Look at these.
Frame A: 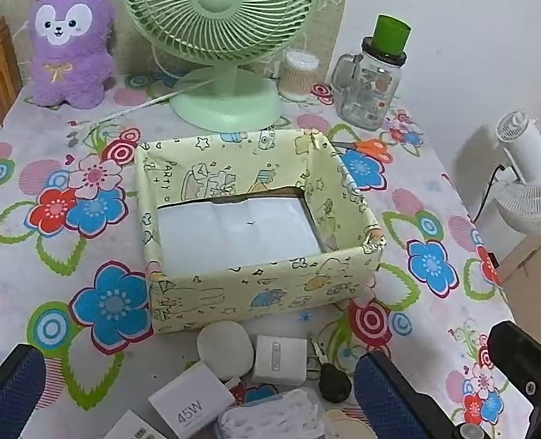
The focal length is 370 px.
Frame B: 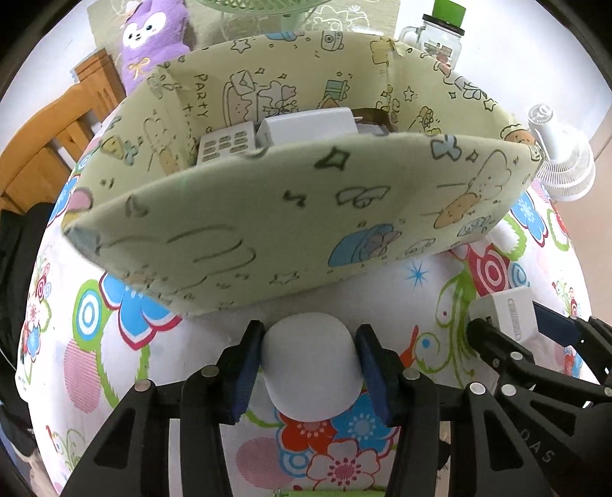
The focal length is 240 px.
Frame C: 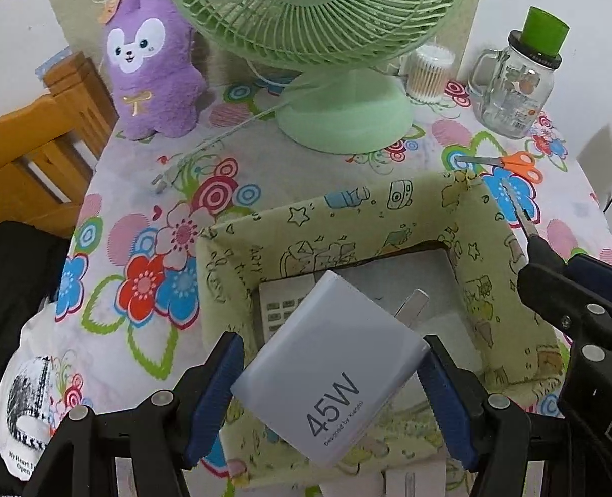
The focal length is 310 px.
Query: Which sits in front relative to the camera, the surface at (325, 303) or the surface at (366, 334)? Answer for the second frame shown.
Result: the surface at (366, 334)
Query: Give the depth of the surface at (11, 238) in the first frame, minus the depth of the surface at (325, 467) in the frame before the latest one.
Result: 243 mm
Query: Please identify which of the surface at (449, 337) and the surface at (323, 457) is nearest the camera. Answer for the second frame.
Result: the surface at (323, 457)
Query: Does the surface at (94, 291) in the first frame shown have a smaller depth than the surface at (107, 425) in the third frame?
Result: no
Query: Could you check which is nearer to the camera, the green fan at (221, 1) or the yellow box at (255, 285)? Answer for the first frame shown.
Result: the yellow box
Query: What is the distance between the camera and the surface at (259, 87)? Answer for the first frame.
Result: 576 mm
